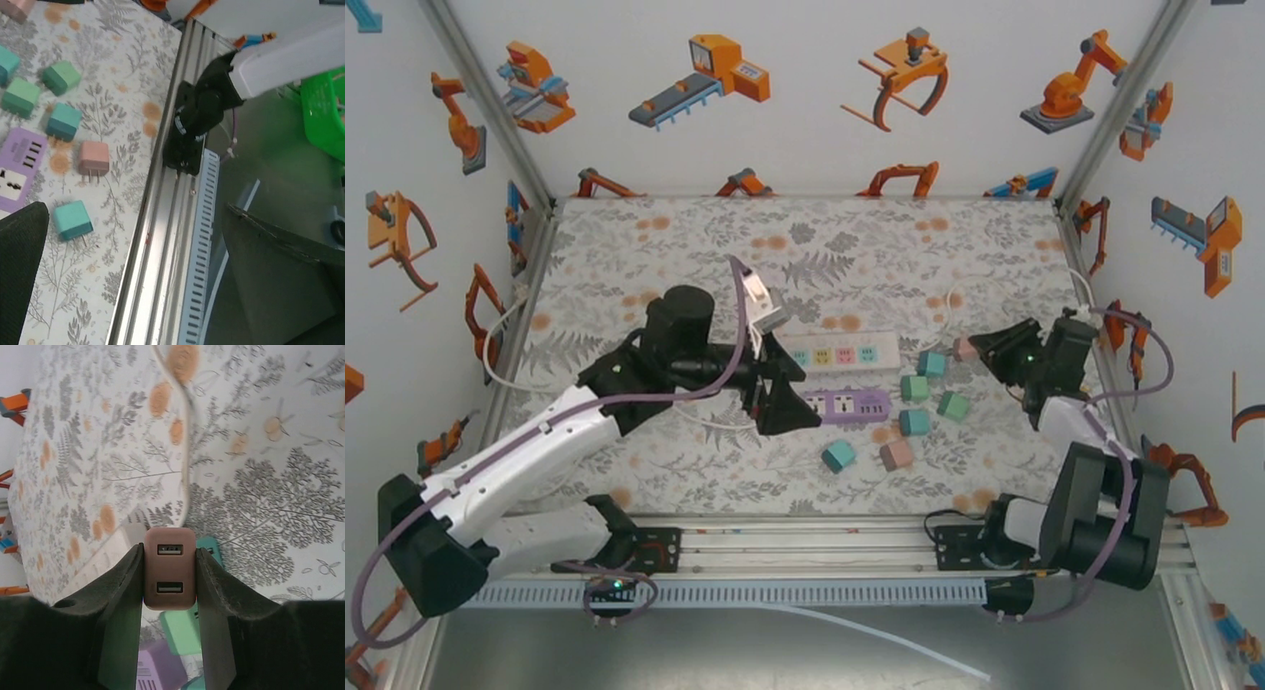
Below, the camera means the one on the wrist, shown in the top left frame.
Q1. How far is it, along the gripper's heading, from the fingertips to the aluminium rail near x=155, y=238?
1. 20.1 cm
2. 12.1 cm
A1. 2

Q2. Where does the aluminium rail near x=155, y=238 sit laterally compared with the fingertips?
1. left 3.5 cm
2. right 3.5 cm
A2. 2

